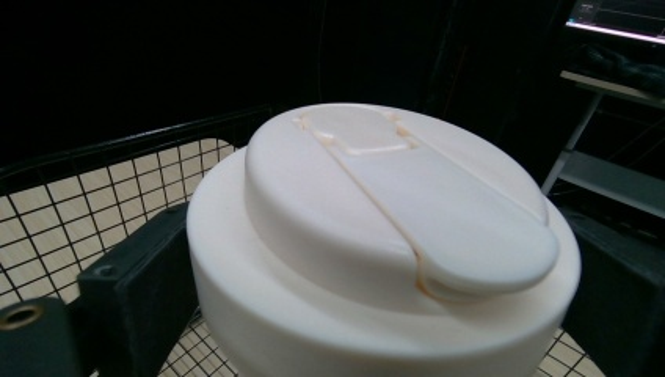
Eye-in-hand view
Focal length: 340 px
camera proximity the point at column 640, row 21 vs the point at column 167, row 161:
the point at column 167, row 161
the point at column 39, row 193 distance from viewpoint:
0.38 metres
Euclidean the point at column 39, row 193–the point at column 176, row 173:
0.14 metres
the point at column 559, row 178 or the point at column 512, row 107 nearer camera:
the point at column 512, row 107
the point at column 523, row 153 camera range:
1.68 metres
the point at column 176, row 173 depth estimate:
0.45 metres
